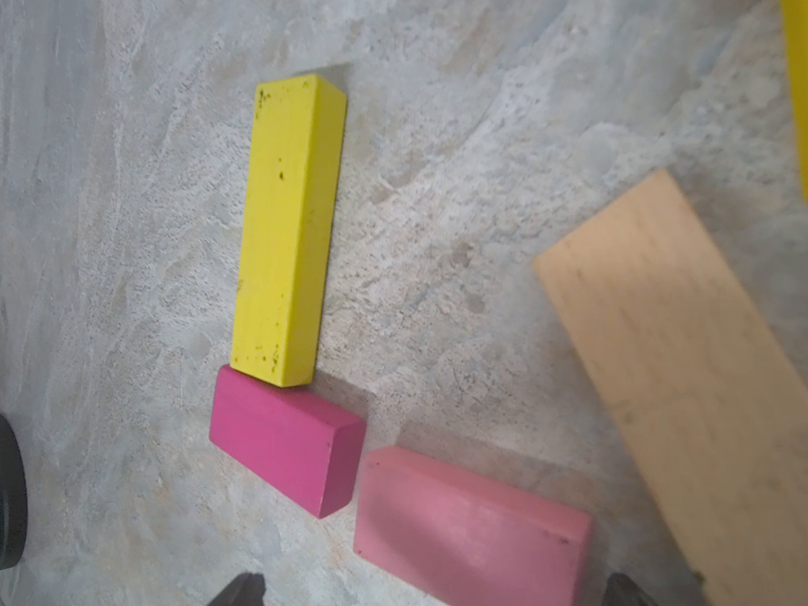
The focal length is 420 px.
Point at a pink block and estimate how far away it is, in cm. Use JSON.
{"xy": [490, 546], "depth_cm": 9.9}
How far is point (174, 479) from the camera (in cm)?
20.3
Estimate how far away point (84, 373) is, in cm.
25.4
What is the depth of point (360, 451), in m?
0.138
